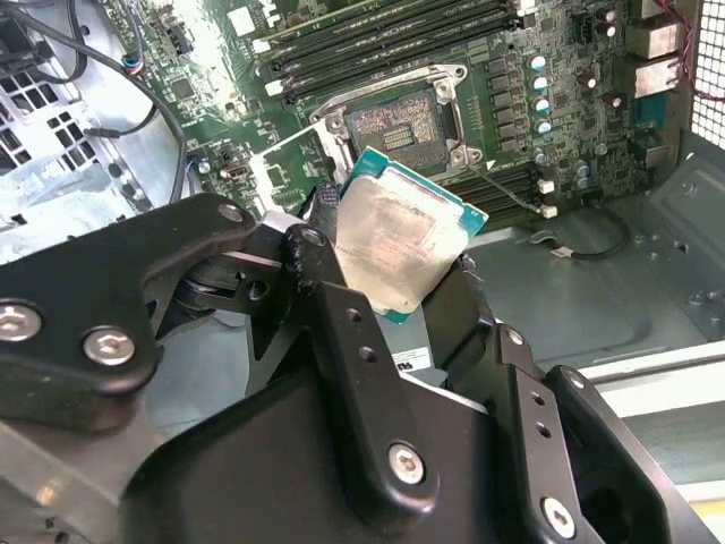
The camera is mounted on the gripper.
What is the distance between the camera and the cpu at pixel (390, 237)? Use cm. 14.2 centimetres.
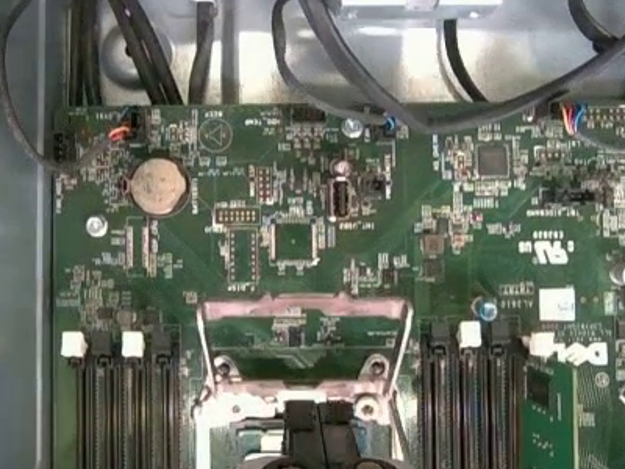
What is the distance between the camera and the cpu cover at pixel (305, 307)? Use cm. 22.9 centimetres.
